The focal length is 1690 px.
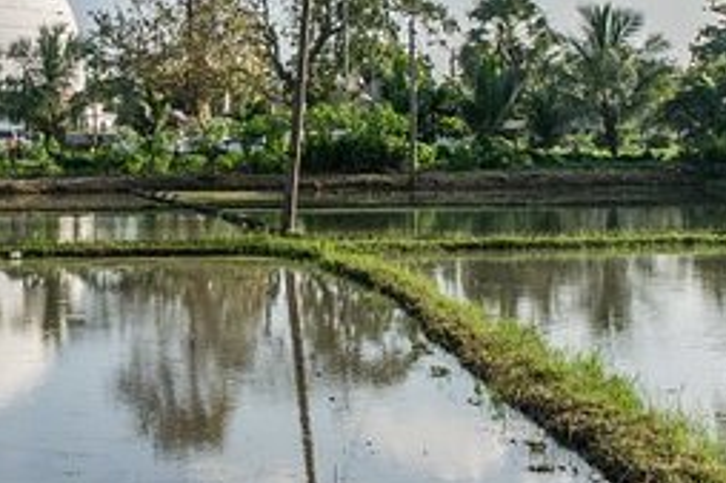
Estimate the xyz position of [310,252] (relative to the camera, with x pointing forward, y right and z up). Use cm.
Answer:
(2176, -68, -15)

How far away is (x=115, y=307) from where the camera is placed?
16718 millimetres

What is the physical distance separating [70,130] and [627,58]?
17553 mm

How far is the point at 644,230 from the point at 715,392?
15.1 meters

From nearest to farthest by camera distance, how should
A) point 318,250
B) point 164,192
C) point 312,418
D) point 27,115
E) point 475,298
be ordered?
point 312,418 < point 475,298 < point 318,250 < point 164,192 < point 27,115

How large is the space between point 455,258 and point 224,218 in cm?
919

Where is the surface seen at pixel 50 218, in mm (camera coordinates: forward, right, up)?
(32272, -6019, 421)

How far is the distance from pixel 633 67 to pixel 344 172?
15.4m

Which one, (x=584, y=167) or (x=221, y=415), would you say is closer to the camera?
(x=221, y=415)

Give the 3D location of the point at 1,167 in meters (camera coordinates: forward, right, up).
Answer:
(40.64, -8.80, 1.78)

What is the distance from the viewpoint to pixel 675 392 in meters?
11.3

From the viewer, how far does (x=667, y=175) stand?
39925mm

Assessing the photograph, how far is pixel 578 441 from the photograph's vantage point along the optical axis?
31.5ft

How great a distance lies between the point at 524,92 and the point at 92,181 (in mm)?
13239

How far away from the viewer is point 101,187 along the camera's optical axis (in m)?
39.1

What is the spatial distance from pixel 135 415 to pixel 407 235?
1495 cm

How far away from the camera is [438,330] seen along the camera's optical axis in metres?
14.1

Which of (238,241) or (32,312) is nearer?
(32,312)

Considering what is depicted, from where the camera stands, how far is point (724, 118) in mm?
54977

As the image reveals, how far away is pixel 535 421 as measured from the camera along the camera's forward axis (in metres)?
10.4

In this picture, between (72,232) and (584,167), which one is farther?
(584,167)

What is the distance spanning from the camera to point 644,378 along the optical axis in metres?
11.9

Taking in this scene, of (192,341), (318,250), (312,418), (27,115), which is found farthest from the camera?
(27,115)
